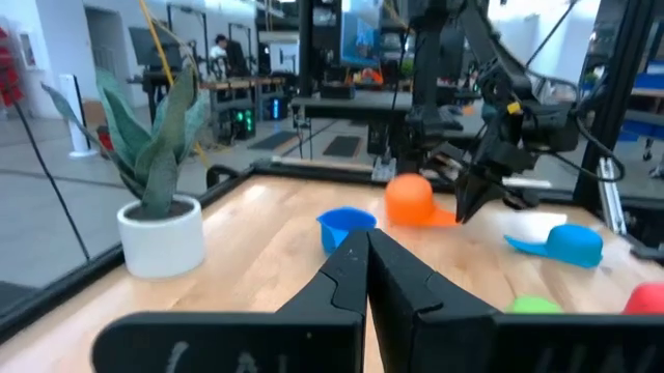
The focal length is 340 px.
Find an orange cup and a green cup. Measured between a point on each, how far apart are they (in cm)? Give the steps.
Orange cup: pixel (413, 211), depth: about 56.2 cm
Green cup: pixel (526, 305), depth: about 34.6 cm
Gap across the image: about 10.7 cm
Depth gap = 56.2 - 34.6 = 21.6 cm
Total distance = sqrt(gap across the image^2 + depth gap^2) = sqrt(10.7^2 + 21.6^2) = 24.1 cm
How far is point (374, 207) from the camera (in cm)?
65.8
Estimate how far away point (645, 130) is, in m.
3.704
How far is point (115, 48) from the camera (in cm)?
495.2
